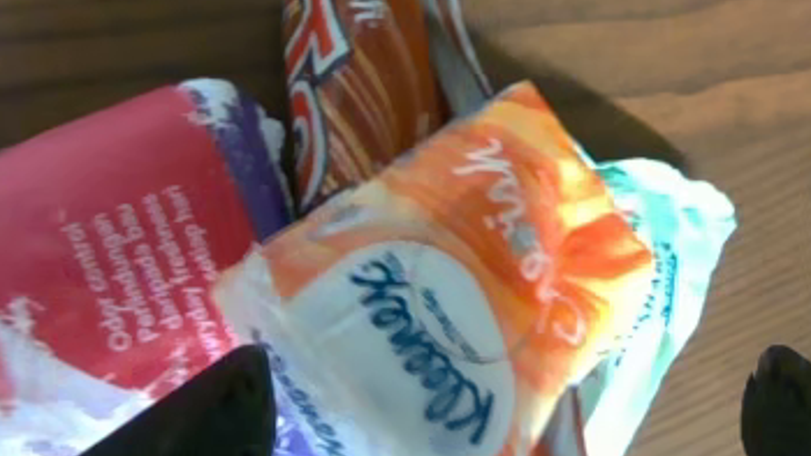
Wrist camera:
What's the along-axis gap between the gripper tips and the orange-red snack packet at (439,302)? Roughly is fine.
2 cm in the pointing direction.
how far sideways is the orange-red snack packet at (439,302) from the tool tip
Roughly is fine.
From here, 1 cm to the left.
